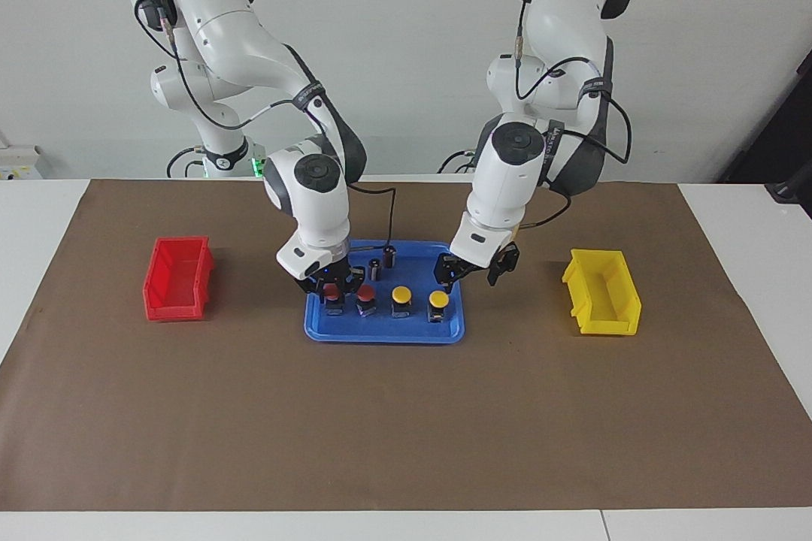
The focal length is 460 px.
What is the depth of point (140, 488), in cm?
79.8
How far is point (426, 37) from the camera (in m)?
1.561
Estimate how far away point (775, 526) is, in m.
0.783
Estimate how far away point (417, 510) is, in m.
0.783
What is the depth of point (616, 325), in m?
0.960
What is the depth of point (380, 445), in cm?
84.7
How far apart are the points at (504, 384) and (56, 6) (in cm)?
170.8
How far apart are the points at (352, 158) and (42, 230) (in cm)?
84.9
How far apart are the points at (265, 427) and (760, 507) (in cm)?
88.4
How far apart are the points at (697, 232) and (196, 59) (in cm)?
127.1
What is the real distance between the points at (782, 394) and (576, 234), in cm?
51.0
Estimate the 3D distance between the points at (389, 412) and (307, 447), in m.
0.165
